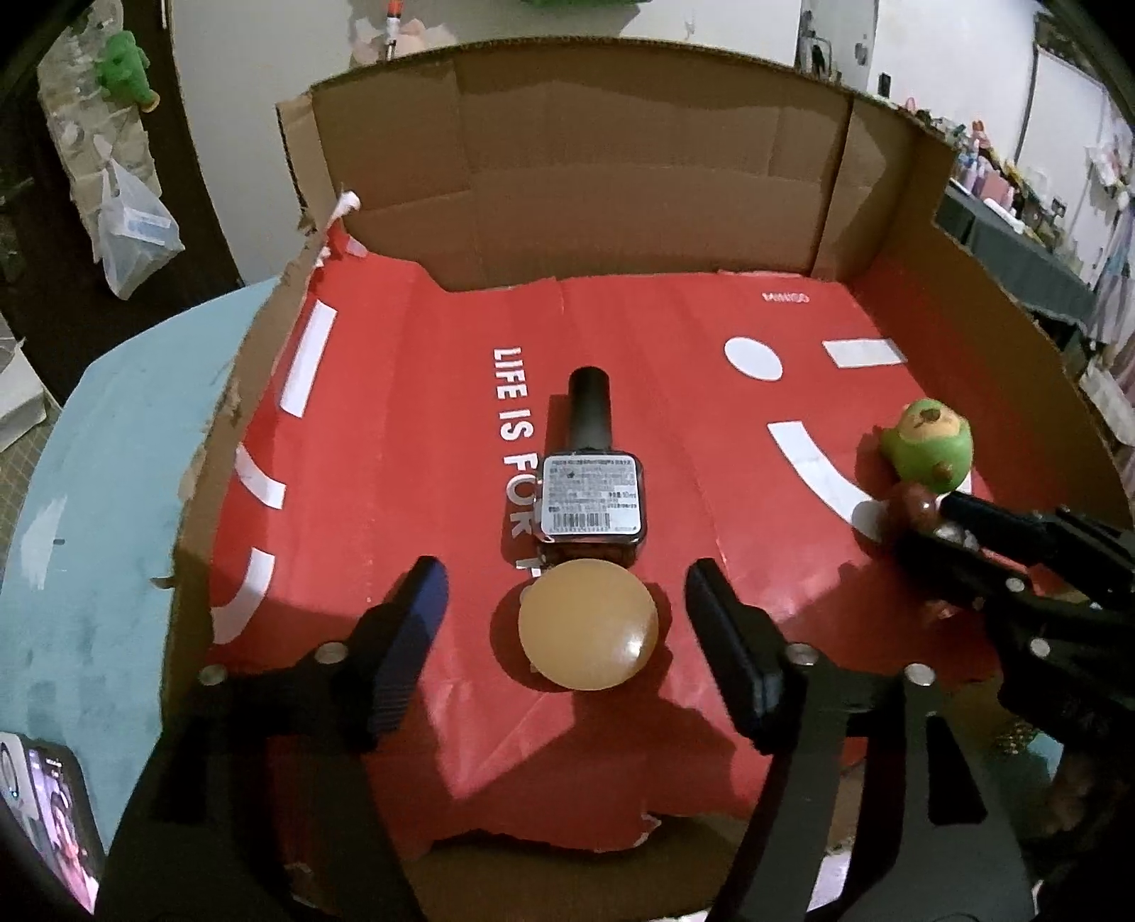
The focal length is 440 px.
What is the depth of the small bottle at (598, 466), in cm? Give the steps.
Real span ≈ 3.2 cm
Edges: (540, 466), (641, 466)
Span in pixels = 641 − 540 = 101 px
Depth = focal length × real span ÷ span in pixels = 440 × 3.2 ÷ 101 = 13.9 cm
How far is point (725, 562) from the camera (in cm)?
13.7
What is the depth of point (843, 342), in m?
0.214
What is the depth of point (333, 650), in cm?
7.4
